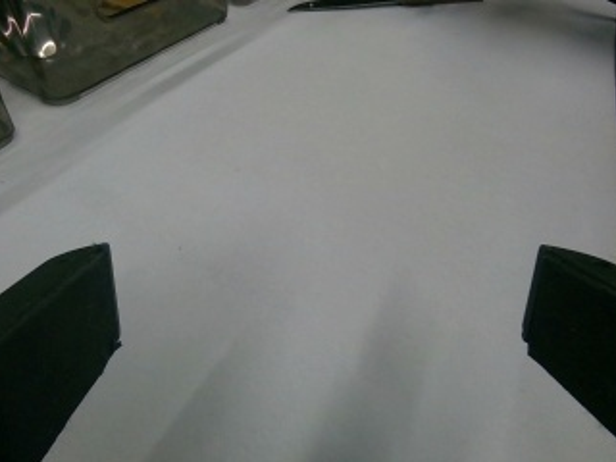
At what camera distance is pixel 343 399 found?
0.133 m

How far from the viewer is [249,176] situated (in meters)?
0.192

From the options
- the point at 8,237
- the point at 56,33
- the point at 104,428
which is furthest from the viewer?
the point at 56,33

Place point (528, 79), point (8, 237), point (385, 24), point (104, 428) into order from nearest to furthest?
point (104, 428) < point (8, 237) < point (528, 79) < point (385, 24)

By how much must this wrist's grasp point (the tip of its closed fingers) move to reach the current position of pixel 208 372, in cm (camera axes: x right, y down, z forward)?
(-3.4, 3.7, 1.6)

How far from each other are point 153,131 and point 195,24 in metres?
0.102

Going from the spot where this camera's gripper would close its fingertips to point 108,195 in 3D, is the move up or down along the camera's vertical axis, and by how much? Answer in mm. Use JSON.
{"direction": "up", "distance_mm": 22}

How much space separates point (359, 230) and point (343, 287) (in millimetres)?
31

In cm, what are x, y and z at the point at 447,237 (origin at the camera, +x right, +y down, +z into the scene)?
(6.1, 0.3, 18.8)

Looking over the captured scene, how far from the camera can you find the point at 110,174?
0.178 m

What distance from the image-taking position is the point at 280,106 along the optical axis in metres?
0.232

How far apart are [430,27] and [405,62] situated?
0.237 feet

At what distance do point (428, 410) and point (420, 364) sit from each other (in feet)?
0.051

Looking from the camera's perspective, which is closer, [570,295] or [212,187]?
[570,295]

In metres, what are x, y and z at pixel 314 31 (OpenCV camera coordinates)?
(0.005, -0.144, 0.301)

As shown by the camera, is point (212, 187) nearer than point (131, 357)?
No

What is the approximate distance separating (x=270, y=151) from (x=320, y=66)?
96 mm

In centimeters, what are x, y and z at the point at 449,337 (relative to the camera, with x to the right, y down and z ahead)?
(5.1, 3.9, 15.5)

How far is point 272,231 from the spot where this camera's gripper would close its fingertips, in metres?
0.062

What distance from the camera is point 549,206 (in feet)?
0.705

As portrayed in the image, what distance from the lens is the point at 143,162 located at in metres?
0.185

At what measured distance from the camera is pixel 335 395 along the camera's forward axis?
0.437 ft

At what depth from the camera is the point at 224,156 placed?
7.77 inches

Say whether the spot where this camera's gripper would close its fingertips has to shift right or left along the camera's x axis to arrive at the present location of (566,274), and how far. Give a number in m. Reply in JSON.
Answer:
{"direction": "right", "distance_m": 0.044}

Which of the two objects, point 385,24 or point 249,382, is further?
point 385,24

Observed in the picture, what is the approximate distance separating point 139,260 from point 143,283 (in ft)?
0.035

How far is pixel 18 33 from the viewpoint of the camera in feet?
0.569
